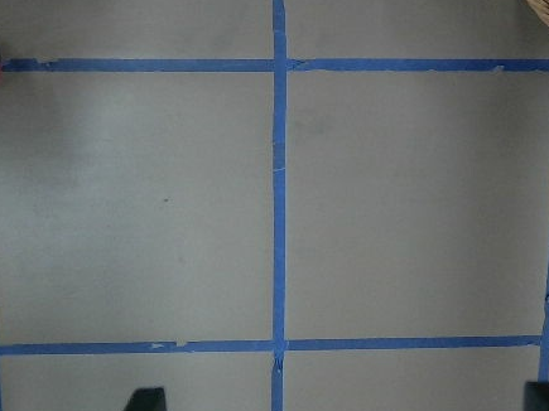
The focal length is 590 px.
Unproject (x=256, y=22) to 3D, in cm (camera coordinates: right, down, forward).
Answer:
(-1.4, -14.4, 45.6)

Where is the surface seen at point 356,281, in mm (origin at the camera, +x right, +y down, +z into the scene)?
(70, 65, 502)

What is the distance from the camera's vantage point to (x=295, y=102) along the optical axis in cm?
47.0

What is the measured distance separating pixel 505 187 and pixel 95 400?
0.398 meters

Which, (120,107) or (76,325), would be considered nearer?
(120,107)

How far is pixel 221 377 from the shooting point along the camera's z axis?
0.521m

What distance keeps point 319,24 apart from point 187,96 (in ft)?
0.391

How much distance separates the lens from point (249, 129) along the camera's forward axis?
0.474 metres

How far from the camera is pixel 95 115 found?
0.472 m

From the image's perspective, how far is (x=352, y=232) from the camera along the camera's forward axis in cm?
49.3

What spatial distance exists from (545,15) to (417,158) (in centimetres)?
14.4

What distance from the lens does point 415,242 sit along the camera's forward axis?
49.5 cm

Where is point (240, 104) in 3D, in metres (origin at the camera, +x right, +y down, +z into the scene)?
(-0.027, -0.082, 0.470)

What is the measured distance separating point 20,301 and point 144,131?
0.593 feet

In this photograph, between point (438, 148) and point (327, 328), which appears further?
point (327, 328)

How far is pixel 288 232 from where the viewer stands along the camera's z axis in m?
0.493

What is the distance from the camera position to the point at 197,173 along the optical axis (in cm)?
48.2

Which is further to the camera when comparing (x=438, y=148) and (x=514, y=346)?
(x=514, y=346)

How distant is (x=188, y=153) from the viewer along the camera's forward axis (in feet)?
1.569

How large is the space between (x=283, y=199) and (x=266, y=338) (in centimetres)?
12.4

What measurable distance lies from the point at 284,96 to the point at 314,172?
0.066m
